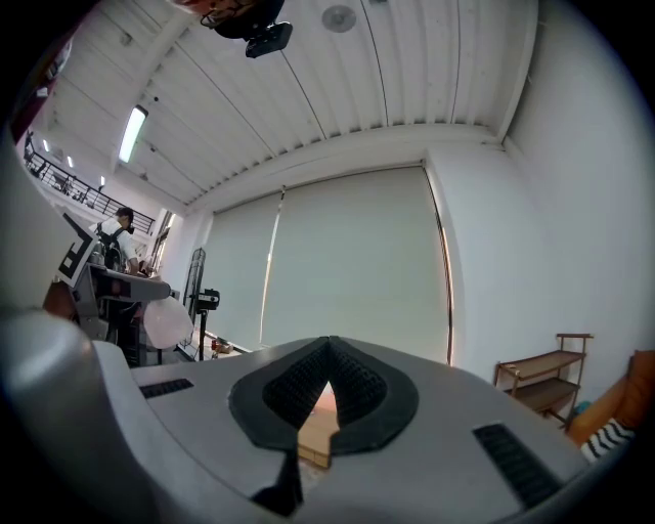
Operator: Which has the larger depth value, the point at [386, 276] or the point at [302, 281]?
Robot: point at [302, 281]
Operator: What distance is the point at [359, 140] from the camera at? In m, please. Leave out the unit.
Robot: 1.41
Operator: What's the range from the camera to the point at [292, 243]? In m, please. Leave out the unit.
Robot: 1.65
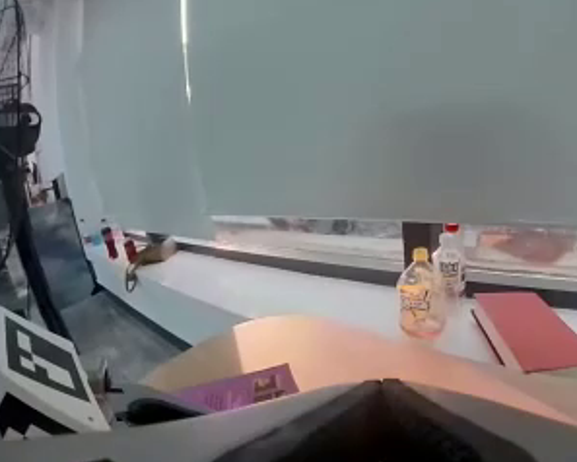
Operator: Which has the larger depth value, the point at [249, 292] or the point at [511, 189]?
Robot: point at [249, 292]
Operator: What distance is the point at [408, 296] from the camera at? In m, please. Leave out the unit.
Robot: 0.55
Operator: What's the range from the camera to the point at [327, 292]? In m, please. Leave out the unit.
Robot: 0.89
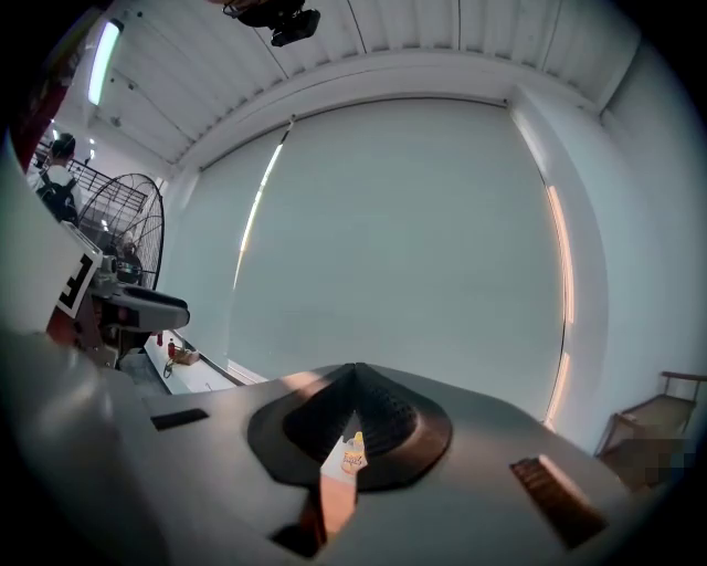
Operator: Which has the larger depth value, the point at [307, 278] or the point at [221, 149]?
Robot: point at [221, 149]
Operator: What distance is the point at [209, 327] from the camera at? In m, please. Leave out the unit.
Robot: 0.93
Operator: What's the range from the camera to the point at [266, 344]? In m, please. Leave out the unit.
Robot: 0.76
